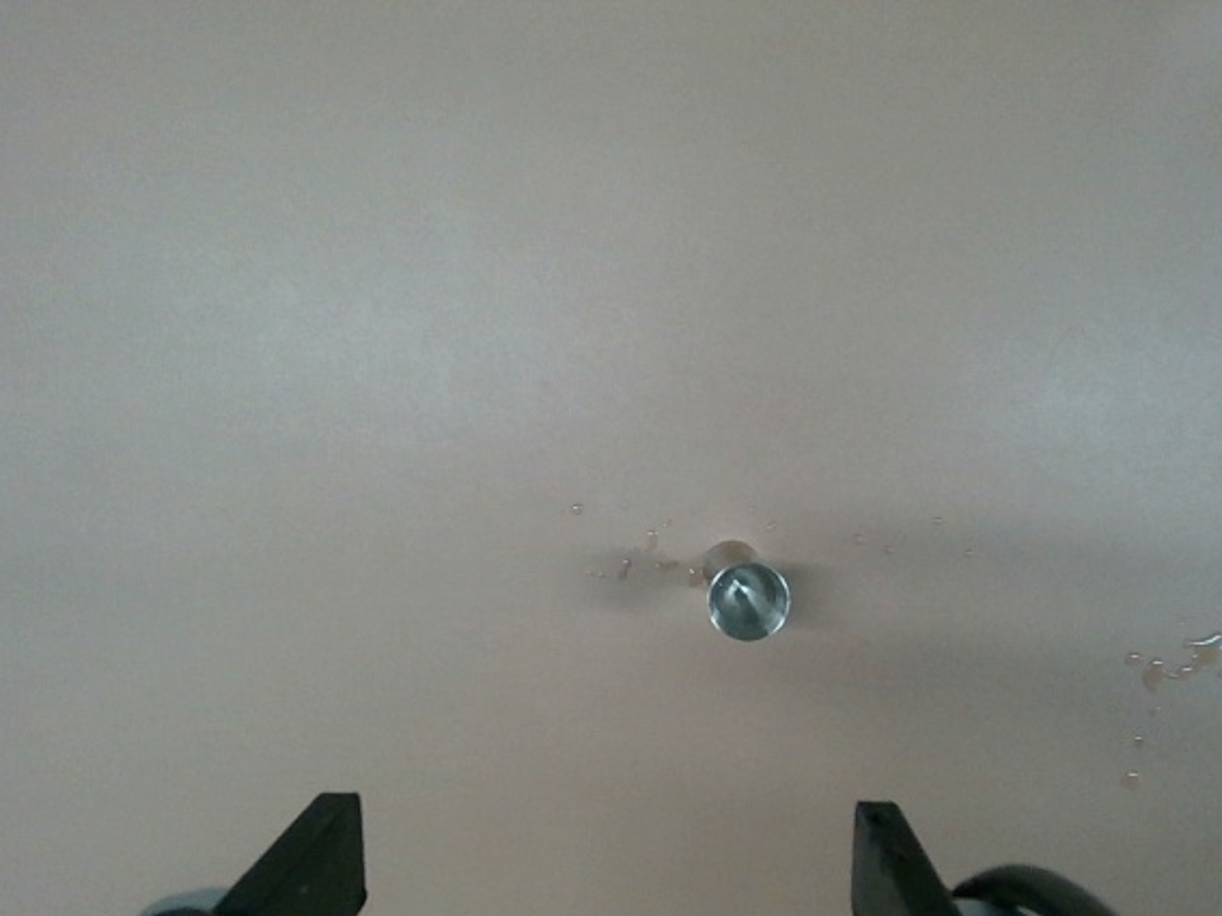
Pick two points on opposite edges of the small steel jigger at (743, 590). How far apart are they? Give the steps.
Real size ~ 4.7 cm
Edges: (708, 595), (787, 584)
Size in pixels = sqrt((787 - 708)**2 + (595 - 584)**2) = 80 px
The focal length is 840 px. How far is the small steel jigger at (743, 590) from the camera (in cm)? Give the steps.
Distance from the camera = focal length * real size / size in pixels = 840 * 4.7 / 80 = 49.4 cm
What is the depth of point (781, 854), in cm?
63.0
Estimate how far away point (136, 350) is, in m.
0.586
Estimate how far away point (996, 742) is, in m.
0.619
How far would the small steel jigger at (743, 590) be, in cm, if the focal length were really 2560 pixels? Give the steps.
Distance from the camera = focal length * real size / size in pixels = 2560 * 4.7 / 80 = 150.4 cm
